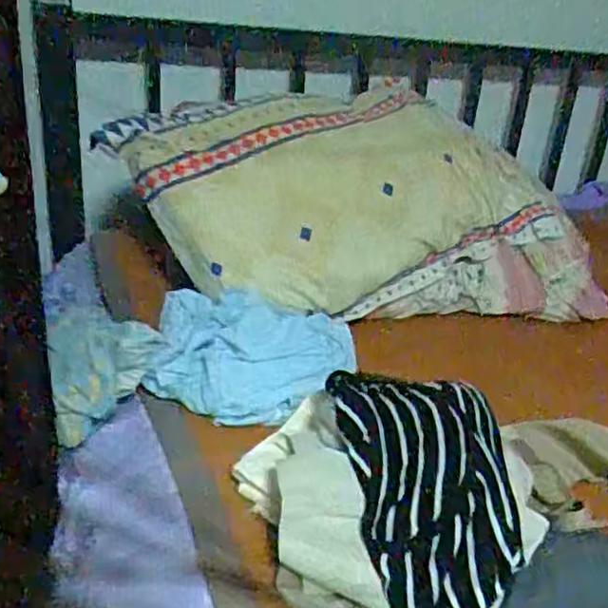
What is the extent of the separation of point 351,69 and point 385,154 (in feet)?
0.973

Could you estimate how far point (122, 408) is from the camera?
86.0cm

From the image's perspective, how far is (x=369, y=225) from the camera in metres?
1.014

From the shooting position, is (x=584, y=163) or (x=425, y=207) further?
(x=584, y=163)

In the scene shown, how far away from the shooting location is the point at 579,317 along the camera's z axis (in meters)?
1.150

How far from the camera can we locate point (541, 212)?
46.05 inches

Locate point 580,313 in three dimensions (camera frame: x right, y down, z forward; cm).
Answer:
(46.8, 1.7, 115.2)

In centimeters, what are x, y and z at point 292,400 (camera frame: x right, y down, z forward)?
(-1.4, 11.5, 83.5)

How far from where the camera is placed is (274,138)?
3.257ft

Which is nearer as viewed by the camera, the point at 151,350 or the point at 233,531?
the point at 233,531

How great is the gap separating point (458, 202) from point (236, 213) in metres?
0.359

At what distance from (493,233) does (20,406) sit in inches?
29.25

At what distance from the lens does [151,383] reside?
0.858m

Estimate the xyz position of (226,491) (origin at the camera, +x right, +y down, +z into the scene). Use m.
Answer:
(-0.081, 0.197, 0.739)

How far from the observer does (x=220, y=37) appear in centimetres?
111.5

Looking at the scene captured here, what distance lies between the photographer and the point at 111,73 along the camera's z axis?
1.227 m

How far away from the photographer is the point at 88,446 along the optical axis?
819mm

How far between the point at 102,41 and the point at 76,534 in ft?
2.508

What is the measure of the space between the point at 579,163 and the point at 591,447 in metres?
1.109

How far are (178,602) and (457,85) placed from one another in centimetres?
109.2

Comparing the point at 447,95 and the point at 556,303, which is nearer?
the point at 556,303

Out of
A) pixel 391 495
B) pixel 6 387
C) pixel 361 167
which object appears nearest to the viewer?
pixel 391 495

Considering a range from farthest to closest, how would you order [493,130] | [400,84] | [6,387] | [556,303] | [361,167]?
[493,130] > [400,84] > [556,303] > [361,167] > [6,387]
